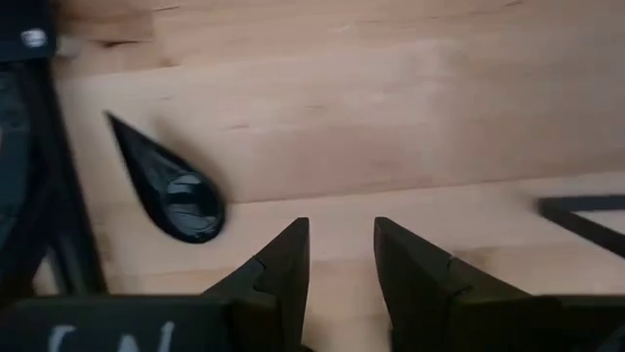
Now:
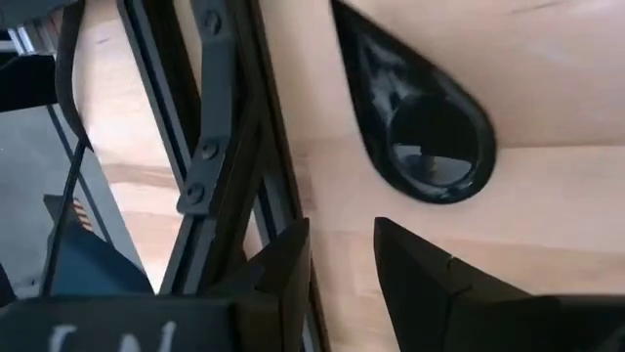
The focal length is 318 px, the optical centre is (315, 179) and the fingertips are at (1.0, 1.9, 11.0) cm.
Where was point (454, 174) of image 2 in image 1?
[204, 222]
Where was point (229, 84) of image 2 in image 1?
[23, 162]
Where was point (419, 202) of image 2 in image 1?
[187, 244]
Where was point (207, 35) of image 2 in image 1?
[6, 127]
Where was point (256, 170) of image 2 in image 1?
[49, 226]
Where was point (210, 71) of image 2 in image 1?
[9, 151]
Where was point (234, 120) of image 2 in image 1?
[29, 189]
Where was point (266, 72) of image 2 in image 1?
[65, 154]
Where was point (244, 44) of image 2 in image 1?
[43, 136]
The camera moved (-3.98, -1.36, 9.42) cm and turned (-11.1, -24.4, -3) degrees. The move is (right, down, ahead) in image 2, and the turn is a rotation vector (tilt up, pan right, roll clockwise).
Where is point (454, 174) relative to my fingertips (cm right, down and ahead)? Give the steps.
Same point in image 1: (204, 222)
Lens distortion: small
Without the rotation = (204, 222) rotated by (11.1, 24.4, 3) degrees = (344, 157)
Disparity in x = 344 - 454 = -110 px
Pixels from centre = 344 - 315 = 29 px
Depth = (focal length * move right - pixels from centre * move ahead) / disparity = (318 * (-3.98) - 29 * 9.42) / (-110) = (-1265.64 - 273.18) / (-110) = -1538.82 / (-110) = 14.0 cm
Right of the camera = (x - centre x) * depth / focal length = (454 - 315) * 14.0 / 318 = 6.1 cm
Down from the camera = (y - centre y) * depth / focal length = (174 - 179) * 14.0 / 318 = -0.2 cm
Offset = (right, down, depth) - fingertips = (6.1, -0.2, 14.0) - (1.0, 1.9, 11.0) = (5.1, -2.1, 3.0) cm
Would the fingertips close on that exact spot? no
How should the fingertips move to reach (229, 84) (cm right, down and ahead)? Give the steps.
Same point in image 1: (23, 162)
Lens distortion: small
Without the rotation = (23, 162) rotated by (11.1, 24.4, 3) degrees = (209, 100)
Disparity in x = 209 - 229 = -20 px
Pixels from centre = 209 - 315 = -106 px
Depth = (focal length * move right - pixels from centre * move ahead) / disparity = (318 * (-3.98) - (-106) * 9.42) / (-20) = (-1265.64 - (-998.52)) / (-20) = -267.12 / (-20) = 13.4 cm
Right of the camera = (x - centre x) * depth / focal length = (229 - 315) * 13.4 / 318 = -3.6 cm
Down from the camera = (y - centre y) * depth / focal length = (84 - 179) * 13.4 / 318 = -4.0 cm
Offset = (right, down, depth) - fingertips = (-3.6, -4.0, 13.4) - (1.0, 1.9, 11.0) = (-4.6, -5.9, 2.4) cm
Would the fingertips close on that exact spot? no
